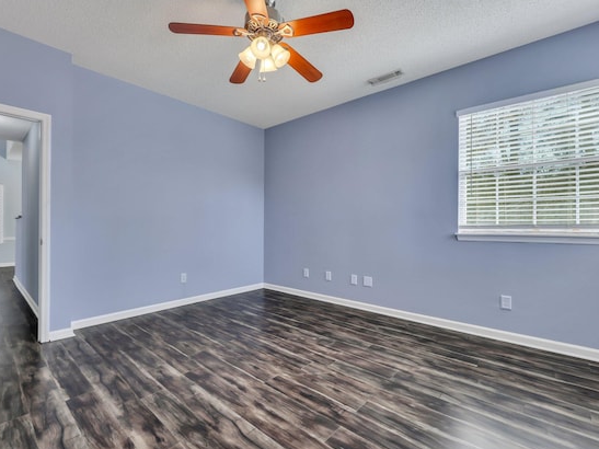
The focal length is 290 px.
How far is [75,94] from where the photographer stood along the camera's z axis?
302 centimetres

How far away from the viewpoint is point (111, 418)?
65.2 inches

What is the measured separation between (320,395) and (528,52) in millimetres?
3509

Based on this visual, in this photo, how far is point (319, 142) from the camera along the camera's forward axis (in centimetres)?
440

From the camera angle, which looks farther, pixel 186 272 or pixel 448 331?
pixel 186 272

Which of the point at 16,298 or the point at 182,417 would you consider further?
the point at 16,298

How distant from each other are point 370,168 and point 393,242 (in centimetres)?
102

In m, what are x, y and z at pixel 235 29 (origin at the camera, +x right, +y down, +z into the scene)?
(-0.43, -1.31, 1.92)

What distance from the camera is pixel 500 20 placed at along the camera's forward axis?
2.41 meters

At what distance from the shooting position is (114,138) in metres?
3.32

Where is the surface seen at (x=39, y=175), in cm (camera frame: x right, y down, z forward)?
(-256, -48, 277)

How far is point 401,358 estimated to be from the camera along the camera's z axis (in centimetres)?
249

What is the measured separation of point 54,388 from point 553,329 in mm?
4039

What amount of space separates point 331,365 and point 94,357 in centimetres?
201

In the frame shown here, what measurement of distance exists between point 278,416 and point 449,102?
134 inches

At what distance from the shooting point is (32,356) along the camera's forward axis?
240cm

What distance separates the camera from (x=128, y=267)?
11.3 feet

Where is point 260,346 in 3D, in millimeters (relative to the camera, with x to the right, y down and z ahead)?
(-375, 1151, 2697)

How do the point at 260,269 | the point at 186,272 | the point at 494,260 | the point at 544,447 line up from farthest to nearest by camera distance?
the point at 260,269 → the point at 186,272 → the point at 494,260 → the point at 544,447

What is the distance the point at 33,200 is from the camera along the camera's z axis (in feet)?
12.7

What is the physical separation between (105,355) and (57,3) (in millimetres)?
2844

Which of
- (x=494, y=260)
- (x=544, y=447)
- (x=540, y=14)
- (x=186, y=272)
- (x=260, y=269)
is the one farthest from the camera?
(x=260, y=269)

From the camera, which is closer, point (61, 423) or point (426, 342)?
point (61, 423)
